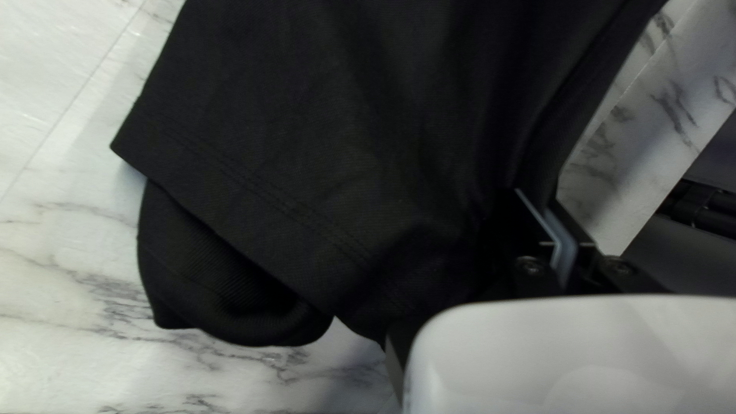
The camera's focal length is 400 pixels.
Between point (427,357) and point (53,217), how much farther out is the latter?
5.0 inches
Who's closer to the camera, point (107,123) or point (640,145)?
Point (107,123)
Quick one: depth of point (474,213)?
6.4 inches
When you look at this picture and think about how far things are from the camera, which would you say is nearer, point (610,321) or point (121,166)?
Point (610,321)
